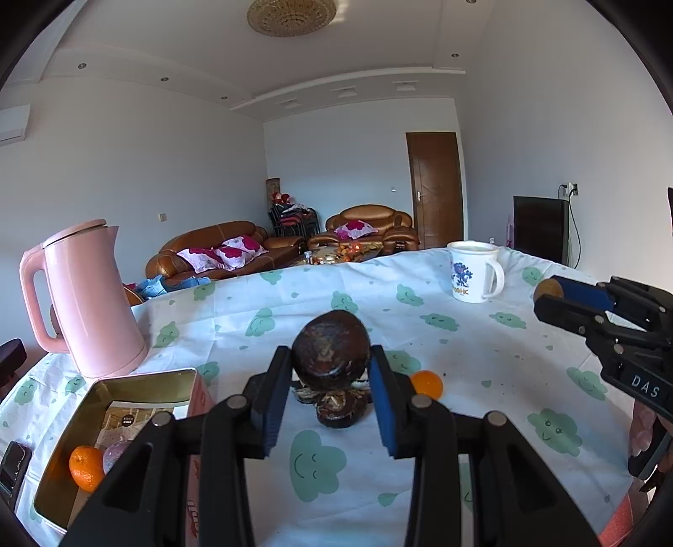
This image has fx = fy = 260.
### From the camera's view, which side of the dark brown fruit near (330, 350) faces away from the white mug, left or right, so a sideways reach there won't hit the white mug?
left

### To keep a napkin apart from the white mug, which side of the photo, left or right, should it be placed on?
left

### Assuming they are the same real size, which would fill less of this camera's frame, the dark brown fruit near (330, 350) or the white mug?
the white mug

### Using a heat-style depth colormap where near is light and far is dark, would the white mug or the orange near (426, 382) be the lighter patch? Answer the white mug or the orange near (426, 382).
the orange

